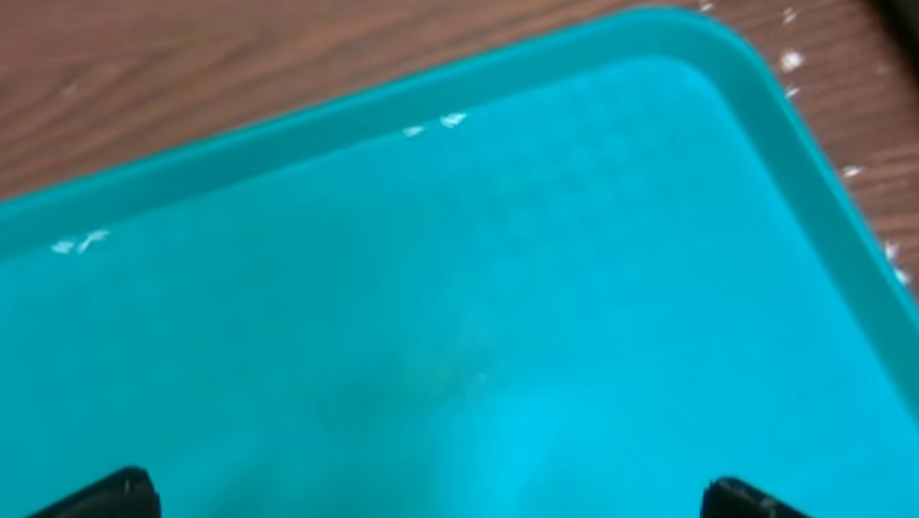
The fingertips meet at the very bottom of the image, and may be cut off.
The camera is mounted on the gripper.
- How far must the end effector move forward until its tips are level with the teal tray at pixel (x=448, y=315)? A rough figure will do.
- 13 cm.
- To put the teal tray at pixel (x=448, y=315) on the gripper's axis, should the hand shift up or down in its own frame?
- Down.
